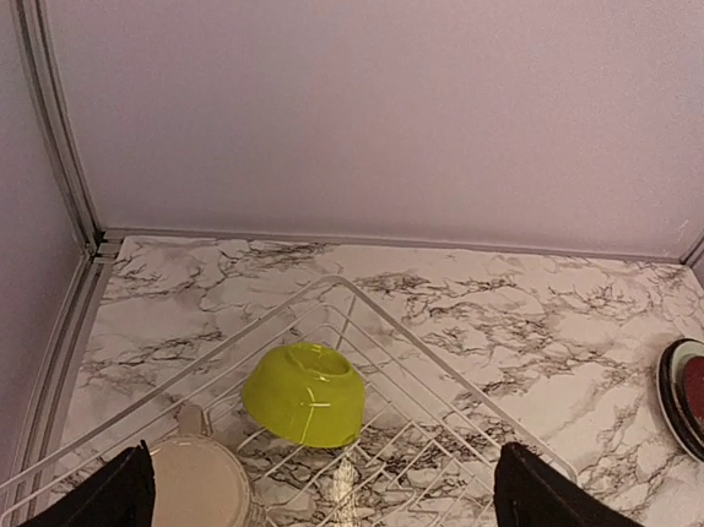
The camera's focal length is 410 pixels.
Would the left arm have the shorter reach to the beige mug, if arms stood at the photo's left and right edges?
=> Yes
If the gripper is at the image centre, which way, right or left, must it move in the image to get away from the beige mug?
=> Right
